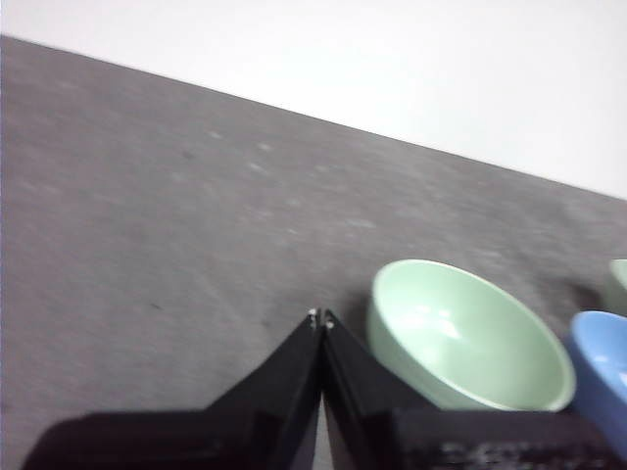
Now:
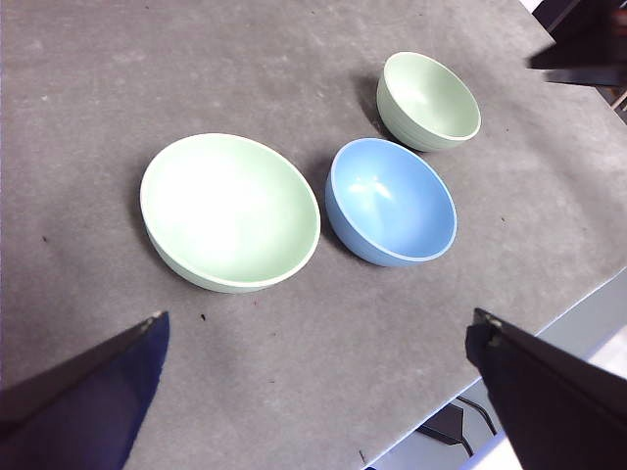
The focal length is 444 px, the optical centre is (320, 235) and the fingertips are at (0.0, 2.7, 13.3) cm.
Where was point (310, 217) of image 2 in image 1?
[553, 367]
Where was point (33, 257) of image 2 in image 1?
[253, 334]
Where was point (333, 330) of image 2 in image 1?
out of view
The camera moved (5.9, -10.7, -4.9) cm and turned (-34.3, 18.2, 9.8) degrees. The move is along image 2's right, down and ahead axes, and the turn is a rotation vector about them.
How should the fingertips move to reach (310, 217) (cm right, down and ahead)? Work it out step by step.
In image 1: (553, 367)
Lens distortion: small
With the camera's turn undone = (553, 367) rotated by (34.3, -18.2, -9.8) degrees = (390, 65)
Disparity in y = 65 - 217 = -152 px
Pixels from centre = 65 - 235 = -170 px
Depth = (focal length * move down - pixels from centre * move ahead) / disparity = (444 * (-10.7) - (-170) * (-4.9)) / (-152) = (-4750.8 - 833) / (-152) = -5583.8 / (-152) = 36.7 cm
Right of the camera = (x - centre x) * depth / focal length = (310 - 320) * 36.7 / 444 = -0.8 cm
Down from the camera = (y - centre y) * depth / focal length = (217 - 235) * 36.7 / 444 = -1.5 cm
From the fingertips = (right, down, depth) - fingertips = (-0.8, -1.5, 36.7) - (0.0, 2.7, 13.3) = (-0.8, -4.2, 23.4) cm
Would the fingertips close on that exact spot? no
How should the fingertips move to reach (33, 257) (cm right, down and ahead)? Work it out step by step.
In image 1: (253, 334)
Lens distortion: small
With the camera's turn undone = (253, 334) rotated by (34.3, -18.2, -9.8) degrees = (81, 79)
Disparity in y = 79 - 257 = -178 px
Pixels from centre = 79 - 235 = -156 px
Depth = (focal length * move down - pixels from centre * move ahead) / disparity = (444 * (-10.7) - (-156) * (-4.9)) / (-178) = (-4750.8 - 764.4) / (-178) = -5515.2 / (-178) = 31.0 cm
Right of the camera = (x - centre x) * depth / focal length = (33 - 320) * 31.0 / 444 = -20.0 cm
Down from the camera = (y - centre y) * depth / focal length = (257 - 235) * 31.0 / 444 = 1.5 cm
From the fingertips = (right, down, depth) - fingertips = (-20.0, 1.5, 31.0) - (0.0, 2.7, 13.3) = (-20.0, -1.2, 17.7) cm
Would the fingertips close on that exact spot? no
